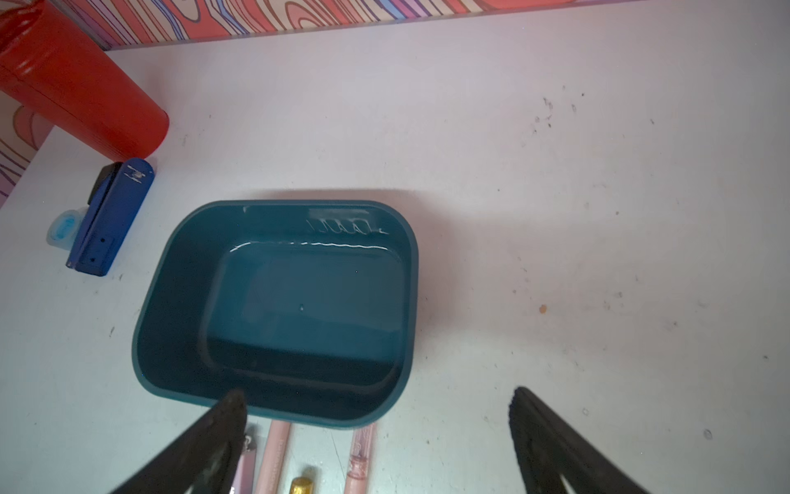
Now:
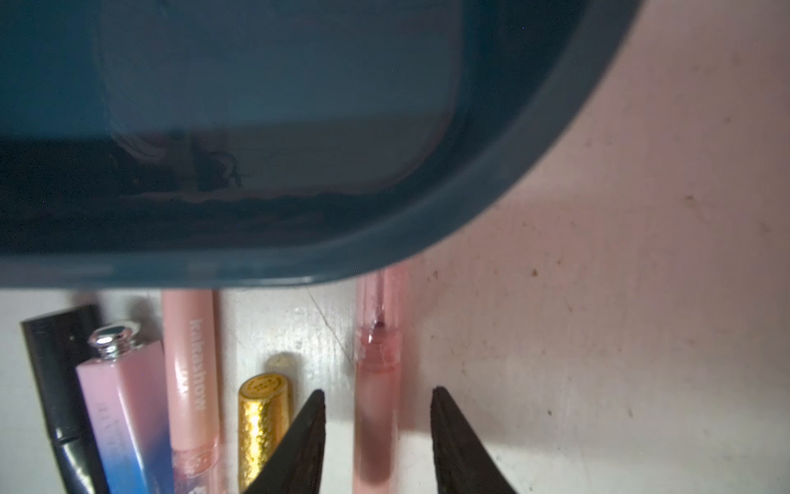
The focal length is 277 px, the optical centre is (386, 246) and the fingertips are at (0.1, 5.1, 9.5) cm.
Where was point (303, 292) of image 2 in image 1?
[328, 433]
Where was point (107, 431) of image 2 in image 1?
out of view
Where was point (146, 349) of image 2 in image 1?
[250, 452]
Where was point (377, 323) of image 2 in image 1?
[358, 454]
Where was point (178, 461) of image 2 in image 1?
out of view
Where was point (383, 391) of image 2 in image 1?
[358, 489]
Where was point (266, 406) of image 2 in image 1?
[304, 491]
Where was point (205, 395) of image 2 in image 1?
[274, 482]
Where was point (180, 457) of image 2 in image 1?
out of view
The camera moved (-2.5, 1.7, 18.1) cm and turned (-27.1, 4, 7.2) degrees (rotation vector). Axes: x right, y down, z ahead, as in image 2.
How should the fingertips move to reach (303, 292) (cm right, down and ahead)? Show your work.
Same point in image 1: (328, 433)
Lens distortion: small, but non-square pixels can throw off triangulation
Depth by eye ≈ 11.3 cm
Right of the camera ≈ -3.4 cm
Down from the camera ≈ 1.7 cm
Offset = (right, down, depth) - fingertips = (-3.4, 1.7, 11.3) - (0.1, 5.1, 9.5) = (-3.5, -3.4, 1.8) cm
Is that point where the fingertips would close? no
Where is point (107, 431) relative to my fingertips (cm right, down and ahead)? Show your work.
Same point in image 1: out of view, so can't triangulate
Depth by eye ≈ 11.0 cm
Right of the camera ≈ -11.1 cm
Down from the camera ≈ 6.9 cm
Offset = (right, down, depth) - fingertips = (-11.1, 6.9, 11.0) - (0.1, 5.1, 9.5) = (-11.2, 1.8, 1.5) cm
Is that point where the fingertips would close? no
